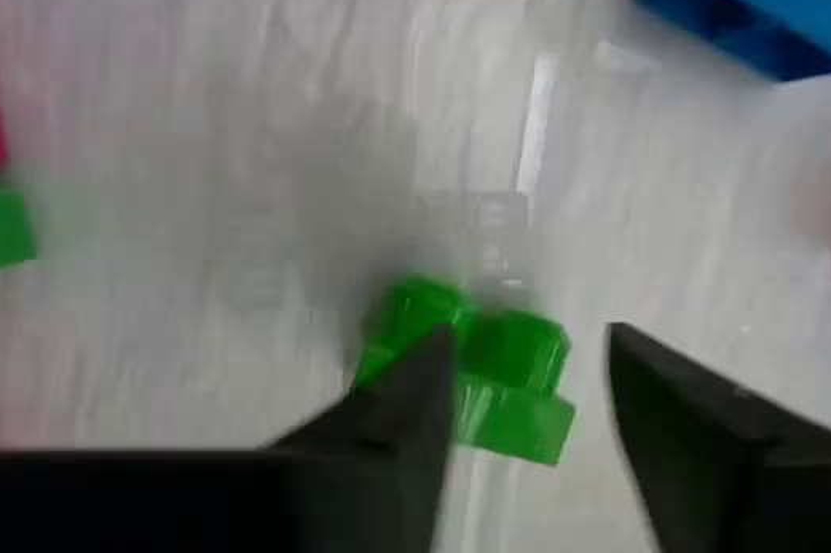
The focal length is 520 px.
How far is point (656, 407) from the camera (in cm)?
8.4
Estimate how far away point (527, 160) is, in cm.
16.0
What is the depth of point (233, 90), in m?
0.139
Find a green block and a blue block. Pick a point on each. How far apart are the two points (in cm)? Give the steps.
Green block: pixel (2, 233), depth ≈ 12.1 cm
Blue block: pixel (799, 26), depth ≈ 13.8 cm
Difference across the image ≈ 20.6 cm
Depth difference = 13.8 - 12.1 = 1.7 cm
Straight-line distance = √(difference across the image² + depth difference²) = √(20.6² + 1.7²) = 20.7 cm
